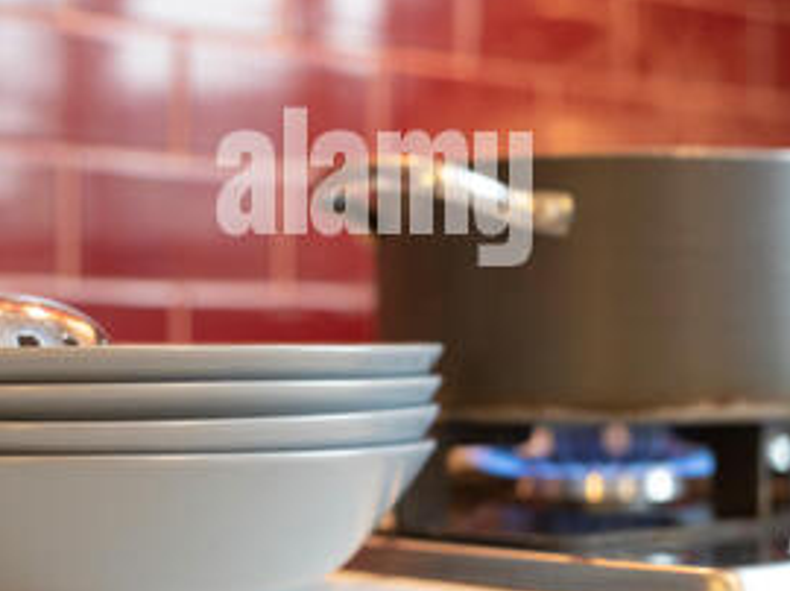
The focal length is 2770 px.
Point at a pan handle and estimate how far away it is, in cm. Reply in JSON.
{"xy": [446, 191], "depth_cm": 106.1}
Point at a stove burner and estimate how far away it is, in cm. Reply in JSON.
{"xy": [595, 466], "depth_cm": 121.6}
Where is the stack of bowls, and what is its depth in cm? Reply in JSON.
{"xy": [98, 472], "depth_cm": 87.7}
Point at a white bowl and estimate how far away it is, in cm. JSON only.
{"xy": [118, 361], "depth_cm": 87.9}
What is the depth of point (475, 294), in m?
1.151
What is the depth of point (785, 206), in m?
1.152
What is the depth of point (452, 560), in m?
1.058
